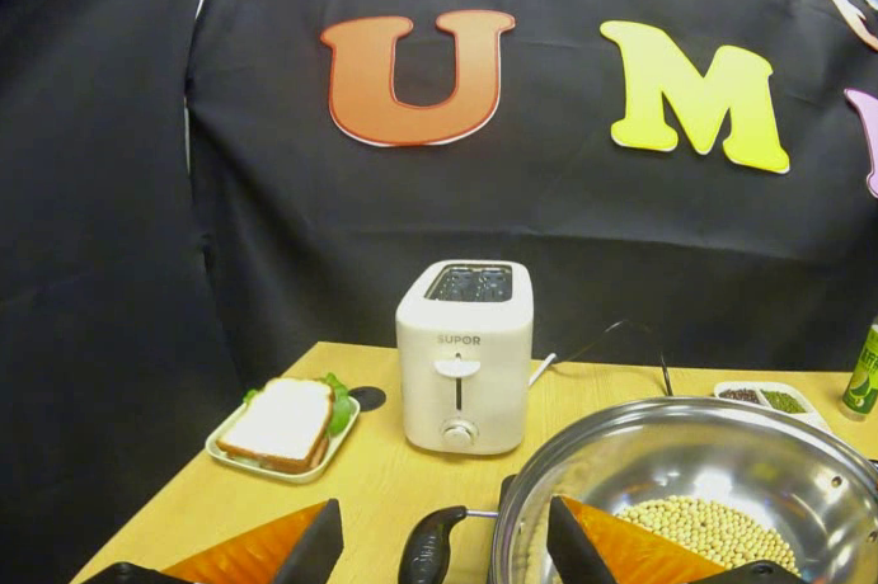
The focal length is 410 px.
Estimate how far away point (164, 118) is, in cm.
46.0
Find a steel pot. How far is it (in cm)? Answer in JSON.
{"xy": [722, 450], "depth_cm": 24.6}
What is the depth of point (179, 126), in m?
0.494
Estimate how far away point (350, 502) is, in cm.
30.4
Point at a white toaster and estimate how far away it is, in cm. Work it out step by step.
Location: (468, 301)
Edges: (398, 353), (531, 359)
Size in pixels = √((531 − 398)² + (359 − 353)²) = 133 px
Actual size ≈ 10.9 cm
Distance = focal length × actual size ÷ size in pixels = 410 × 10.9 ÷ 133 = 33.6 cm
